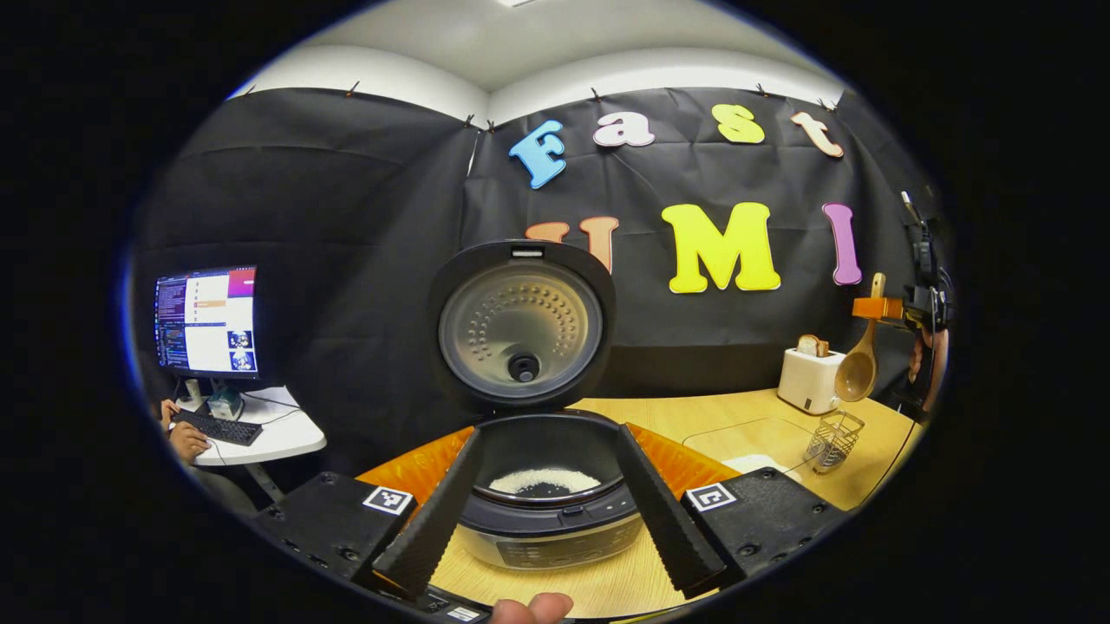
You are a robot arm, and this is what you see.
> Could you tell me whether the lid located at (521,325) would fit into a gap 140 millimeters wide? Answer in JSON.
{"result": false}
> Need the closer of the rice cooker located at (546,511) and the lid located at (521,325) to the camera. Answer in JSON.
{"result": "rice cooker"}
